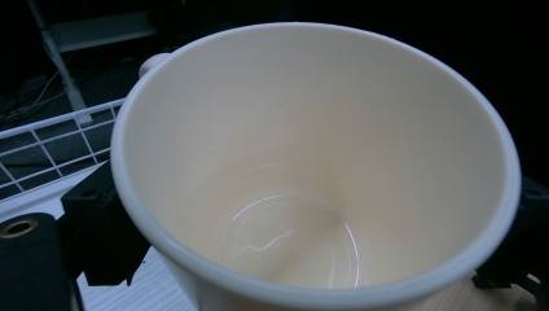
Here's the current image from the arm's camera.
depth from camera for the spot at (433, 126)
(Unit: cm) -> 9.6
What depth would a depth sensor at the camera report for the spot at (430, 179) in cm? -> 9.7
Pick the nearer of the cream mug near (310, 169) and the spot at (421, 150). -> spot at (421, 150)
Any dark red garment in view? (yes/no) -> No
